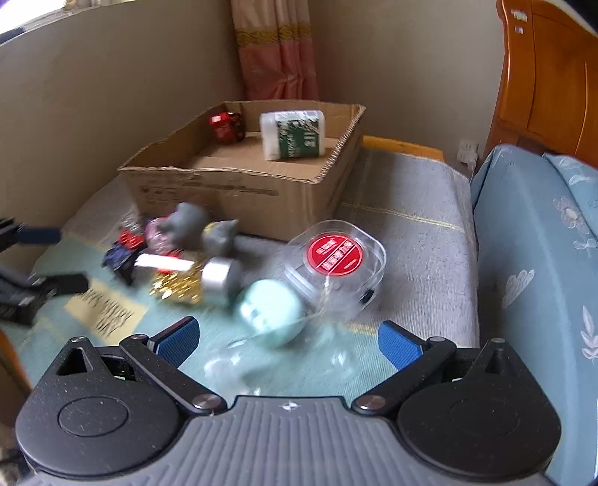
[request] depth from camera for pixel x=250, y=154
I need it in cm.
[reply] approximately 39.3 cm
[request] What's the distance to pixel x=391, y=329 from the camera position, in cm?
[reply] approximately 11.5 cm
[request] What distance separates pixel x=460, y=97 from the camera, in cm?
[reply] approximately 79.6 cm
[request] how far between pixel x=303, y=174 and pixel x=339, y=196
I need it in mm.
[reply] approximately 57 mm
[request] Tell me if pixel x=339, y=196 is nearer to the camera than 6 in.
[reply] no
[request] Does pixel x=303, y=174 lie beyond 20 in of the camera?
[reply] no
